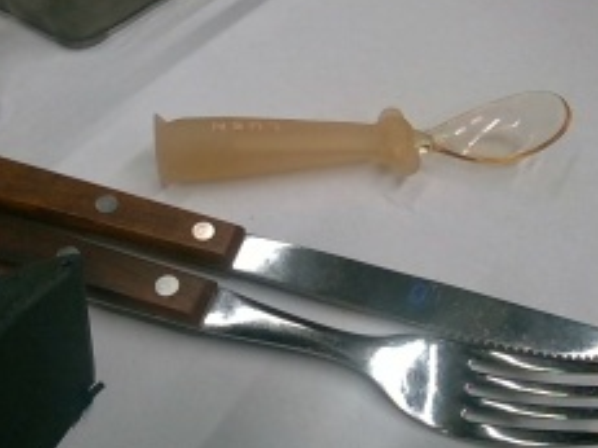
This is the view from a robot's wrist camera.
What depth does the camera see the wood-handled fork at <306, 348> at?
134 millimeters
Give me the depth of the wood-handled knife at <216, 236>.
146 millimeters
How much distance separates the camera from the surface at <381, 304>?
143 millimeters
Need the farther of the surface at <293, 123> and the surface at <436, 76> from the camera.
The surface at <436, 76>
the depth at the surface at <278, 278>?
144 millimeters
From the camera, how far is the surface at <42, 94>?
190 millimeters
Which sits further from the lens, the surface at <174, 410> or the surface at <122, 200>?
The surface at <122, 200>
